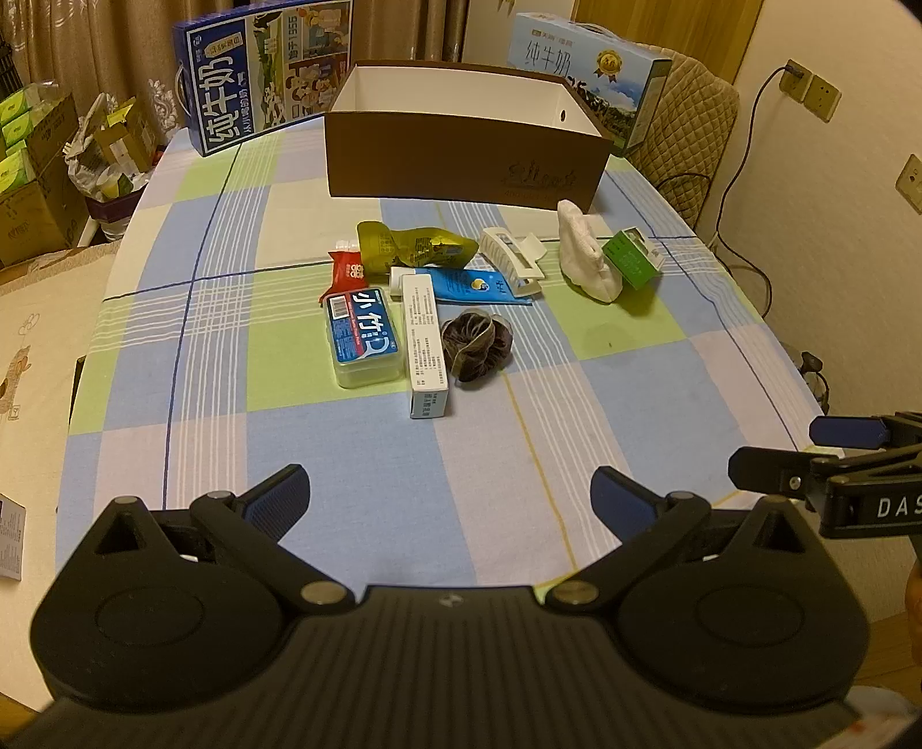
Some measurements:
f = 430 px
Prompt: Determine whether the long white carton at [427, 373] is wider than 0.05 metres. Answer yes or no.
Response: no

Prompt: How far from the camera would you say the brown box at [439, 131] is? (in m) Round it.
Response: 0.44 metres

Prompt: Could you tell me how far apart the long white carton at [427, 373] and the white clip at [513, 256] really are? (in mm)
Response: 176 millimetres

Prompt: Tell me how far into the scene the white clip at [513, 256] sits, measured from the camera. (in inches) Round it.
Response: 17 inches

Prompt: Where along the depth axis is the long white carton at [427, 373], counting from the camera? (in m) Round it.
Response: 0.33 metres

